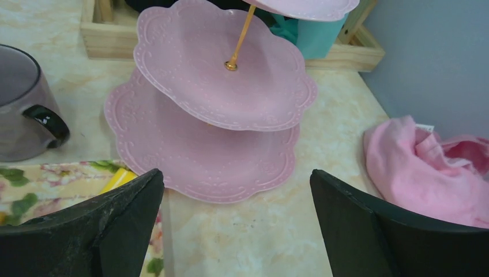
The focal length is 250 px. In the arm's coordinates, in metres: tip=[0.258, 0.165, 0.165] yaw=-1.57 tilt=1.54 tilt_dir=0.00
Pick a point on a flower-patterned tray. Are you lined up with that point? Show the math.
Flower-patterned tray: pixel (45, 187)
Spot straight below the gripper: (206, 247)
Gap right in the picture ≈ -0.174 m
Gap up in the picture ≈ 0.043 m
Picture right, in the arm's axes = (cos(yaw), sin(yaw)) = (cos(-1.57), sin(-1.57)) = (0.001, -1.000)
Picture up, in the arm's axes = (-sin(yaw), cos(yaw)) = (1.000, 0.001)
Move = gap right × picture right + gap up × picture up = -0.174 × (0.001, -1.000) + 0.043 × (1.000, 0.001) = (0.043, 0.174) m
Goal = tip + move = (0.258, 0.165) + (0.043, 0.174) = (0.301, 0.339) m
Length of the move = √(0.043² + 0.174²) = 0.179 m
Lined up (within 0.02 m)? 0.179 ≥ 0.02, so no
